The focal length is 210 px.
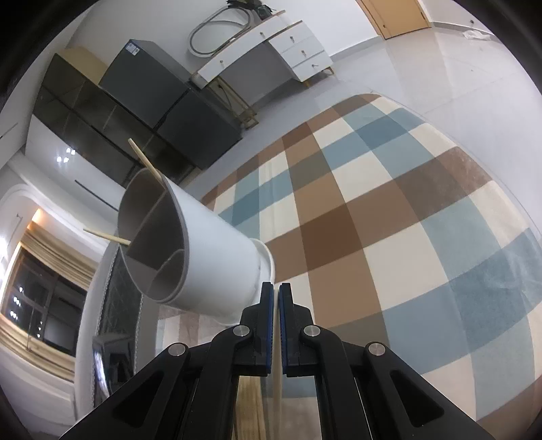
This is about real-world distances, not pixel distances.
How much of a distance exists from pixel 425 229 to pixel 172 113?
177.6cm

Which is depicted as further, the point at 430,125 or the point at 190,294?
the point at 430,125

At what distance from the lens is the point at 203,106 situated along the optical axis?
1.329 meters

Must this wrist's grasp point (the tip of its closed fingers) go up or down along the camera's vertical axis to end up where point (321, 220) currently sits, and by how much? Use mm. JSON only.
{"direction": "up", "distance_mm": 53}

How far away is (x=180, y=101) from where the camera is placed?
1.238 metres

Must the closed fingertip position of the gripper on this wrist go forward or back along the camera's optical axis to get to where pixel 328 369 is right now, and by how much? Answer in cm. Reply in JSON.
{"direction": "back", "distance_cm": 7.4}

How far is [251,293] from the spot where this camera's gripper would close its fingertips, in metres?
0.083

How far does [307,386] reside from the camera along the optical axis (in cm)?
14.8

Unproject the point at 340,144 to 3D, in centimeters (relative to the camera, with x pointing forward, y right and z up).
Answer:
(28.0, 9.5, 13.6)

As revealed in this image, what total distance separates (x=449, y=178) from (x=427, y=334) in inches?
5.99

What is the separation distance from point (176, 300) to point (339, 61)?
227.2 centimetres

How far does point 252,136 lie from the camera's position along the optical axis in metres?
1.503

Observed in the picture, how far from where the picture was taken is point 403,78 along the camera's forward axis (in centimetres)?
79.3

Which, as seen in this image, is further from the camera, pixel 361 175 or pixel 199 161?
pixel 199 161

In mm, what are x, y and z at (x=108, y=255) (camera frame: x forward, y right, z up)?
(849, -899, -111)

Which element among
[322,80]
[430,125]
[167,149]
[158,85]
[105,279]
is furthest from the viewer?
[167,149]

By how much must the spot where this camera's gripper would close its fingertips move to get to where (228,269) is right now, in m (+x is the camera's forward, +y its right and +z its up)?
(0.053, -0.044, 0.006)

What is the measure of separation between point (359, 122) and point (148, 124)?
68.08 inches

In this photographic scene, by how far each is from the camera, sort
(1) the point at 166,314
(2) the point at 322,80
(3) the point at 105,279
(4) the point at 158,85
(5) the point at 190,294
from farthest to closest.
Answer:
(2) the point at 322,80, (4) the point at 158,85, (3) the point at 105,279, (1) the point at 166,314, (5) the point at 190,294

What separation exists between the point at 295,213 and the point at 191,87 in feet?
5.235

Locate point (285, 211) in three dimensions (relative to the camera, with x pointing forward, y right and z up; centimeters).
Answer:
(28.1, 1.2, 3.2)

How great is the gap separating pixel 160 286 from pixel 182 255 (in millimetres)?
50

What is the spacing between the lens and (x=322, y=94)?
1.215 m

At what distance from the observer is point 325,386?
49 millimetres

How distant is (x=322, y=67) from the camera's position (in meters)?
1.252

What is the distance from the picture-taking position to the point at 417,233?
0.517ft

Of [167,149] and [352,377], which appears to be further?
[167,149]
